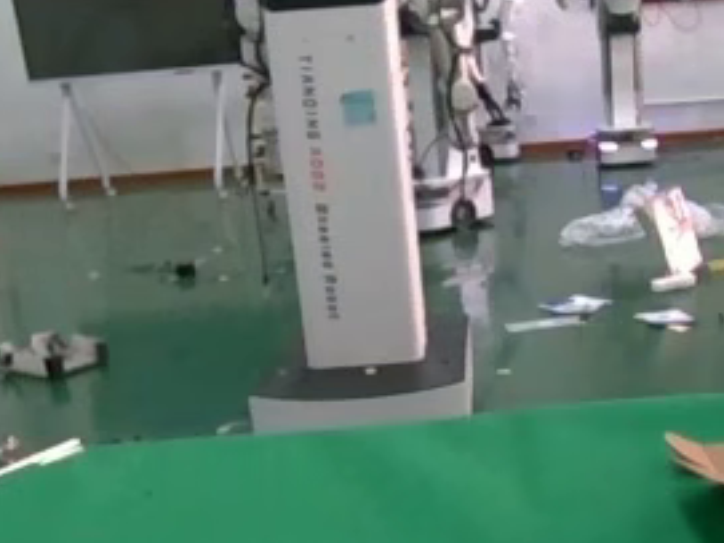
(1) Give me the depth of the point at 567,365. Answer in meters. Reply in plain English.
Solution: 3.12 m from the camera.
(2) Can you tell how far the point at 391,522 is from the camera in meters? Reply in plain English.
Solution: I'd estimate 0.66 m.
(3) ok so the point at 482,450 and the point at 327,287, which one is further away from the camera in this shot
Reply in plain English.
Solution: The point at 327,287 is the more distant one.
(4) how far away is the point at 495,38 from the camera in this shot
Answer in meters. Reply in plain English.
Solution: It's about 6.12 m away.
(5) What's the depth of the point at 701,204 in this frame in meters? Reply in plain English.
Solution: Looks like 4.99 m.
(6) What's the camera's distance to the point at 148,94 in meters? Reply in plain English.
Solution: Around 6.69 m.
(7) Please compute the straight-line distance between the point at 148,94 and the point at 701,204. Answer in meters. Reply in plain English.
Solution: Somewhere around 3.44 m.
